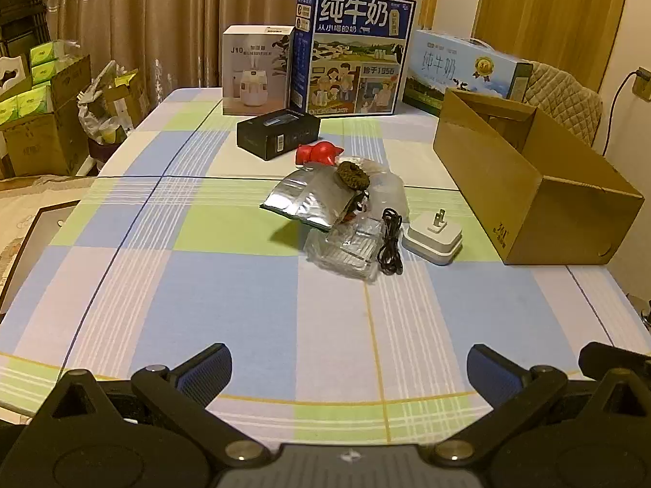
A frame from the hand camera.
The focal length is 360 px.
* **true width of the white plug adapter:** 2.8 inches
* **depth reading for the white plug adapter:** 16.2 inches
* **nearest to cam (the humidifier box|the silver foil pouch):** the silver foil pouch
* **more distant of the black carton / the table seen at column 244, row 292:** the black carton
